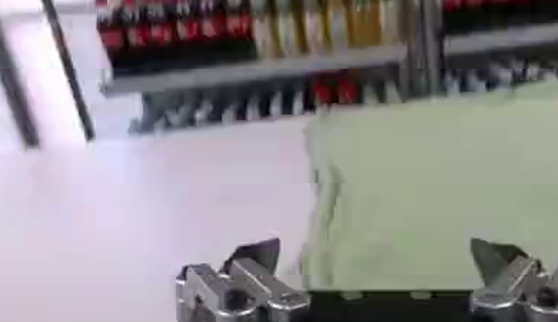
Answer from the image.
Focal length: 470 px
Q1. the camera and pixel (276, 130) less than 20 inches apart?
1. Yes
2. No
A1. 2

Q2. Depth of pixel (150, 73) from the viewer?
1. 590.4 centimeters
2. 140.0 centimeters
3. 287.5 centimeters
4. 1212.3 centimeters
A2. 2

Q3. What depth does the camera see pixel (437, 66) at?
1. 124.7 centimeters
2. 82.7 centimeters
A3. 1

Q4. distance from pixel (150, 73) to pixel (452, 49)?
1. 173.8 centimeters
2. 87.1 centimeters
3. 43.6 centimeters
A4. 2

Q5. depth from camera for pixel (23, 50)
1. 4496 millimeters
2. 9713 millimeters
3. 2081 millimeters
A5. 3

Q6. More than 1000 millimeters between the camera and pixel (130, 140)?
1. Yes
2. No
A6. 2

